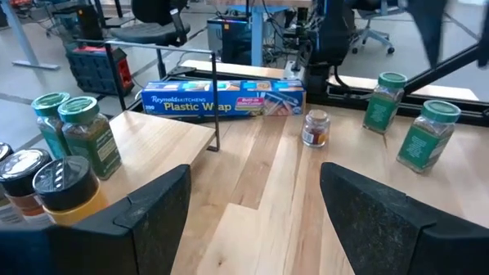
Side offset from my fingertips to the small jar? 14.0 centimeters to the right
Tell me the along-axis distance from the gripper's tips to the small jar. 33.8 centimeters
